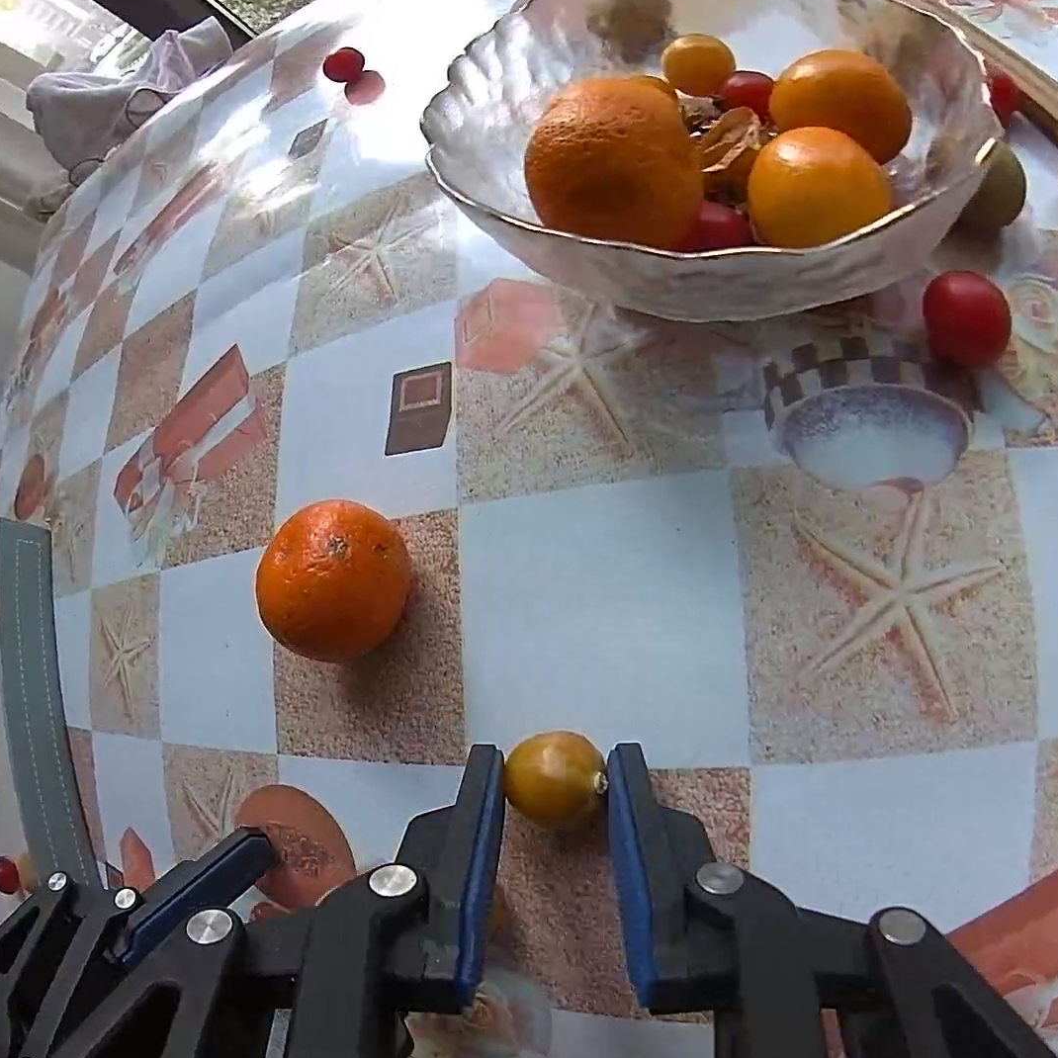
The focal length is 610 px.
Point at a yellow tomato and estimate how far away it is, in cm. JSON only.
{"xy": [555, 778], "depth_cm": 11.5}
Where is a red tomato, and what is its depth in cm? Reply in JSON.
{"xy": [965, 318], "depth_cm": 9.4}
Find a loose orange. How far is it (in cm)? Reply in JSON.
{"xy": [332, 580], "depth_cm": 12.5}
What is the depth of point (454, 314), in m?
0.155
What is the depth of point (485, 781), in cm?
10.7
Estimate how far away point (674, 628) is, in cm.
12.8
